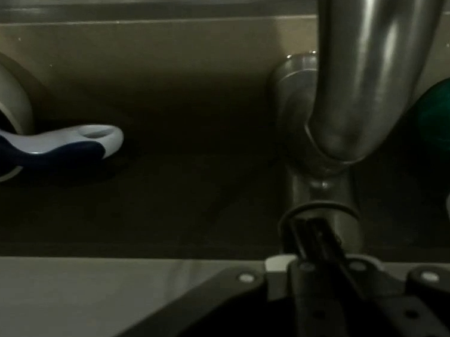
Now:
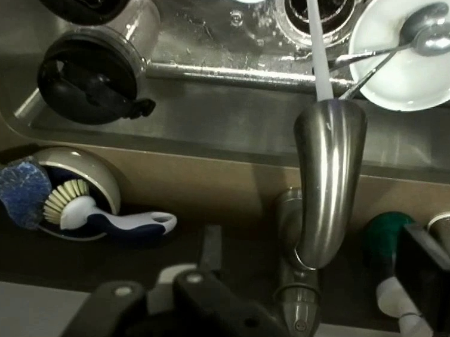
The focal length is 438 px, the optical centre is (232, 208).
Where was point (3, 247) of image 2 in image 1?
out of view
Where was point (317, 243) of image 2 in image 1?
[361, 82]
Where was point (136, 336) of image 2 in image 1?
on the gripper
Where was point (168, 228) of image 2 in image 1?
[109, 147]
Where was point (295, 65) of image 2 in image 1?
out of view
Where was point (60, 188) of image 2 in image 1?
out of view
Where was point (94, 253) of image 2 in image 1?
[15, 199]
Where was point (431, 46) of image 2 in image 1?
out of view
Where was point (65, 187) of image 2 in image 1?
out of view
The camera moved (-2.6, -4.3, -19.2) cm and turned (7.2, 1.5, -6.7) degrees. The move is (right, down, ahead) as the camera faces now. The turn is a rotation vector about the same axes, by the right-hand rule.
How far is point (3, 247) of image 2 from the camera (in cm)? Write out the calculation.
Match in image 1: out of view, so can't triangulate
Estimated depth ~ 59.2 cm
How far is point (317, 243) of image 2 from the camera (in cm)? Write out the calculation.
Match in image 1: (361, 82)
Lens distortion: small
Without the rotation = (361, 82) rotated by (-7.2, -1.5, 6.7) degrees = (356, 155)
Disparity in y = 155 - 243 = -88 px
Pixels from centre = 155 - 208 = -53 px
Depth = (focal length * move down - pixels from centre * move ahead) / disparity = (438 * (-4.3) - (-53) * (-19.2)) / (-88) = (-1883.4 - 1017.6) / (-88) = -2901 / (-88) = 33.0 cm
